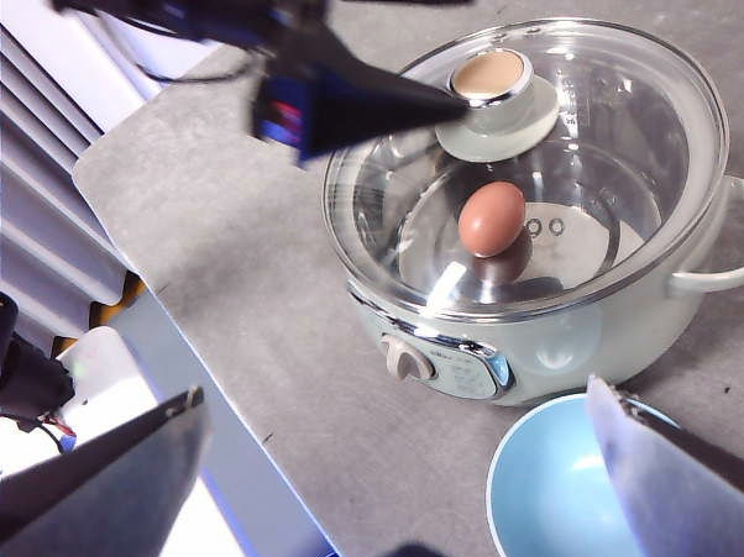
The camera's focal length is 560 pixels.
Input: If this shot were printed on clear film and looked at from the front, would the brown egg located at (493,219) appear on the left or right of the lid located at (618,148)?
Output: Left
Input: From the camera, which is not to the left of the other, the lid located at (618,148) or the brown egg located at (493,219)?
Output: The lid
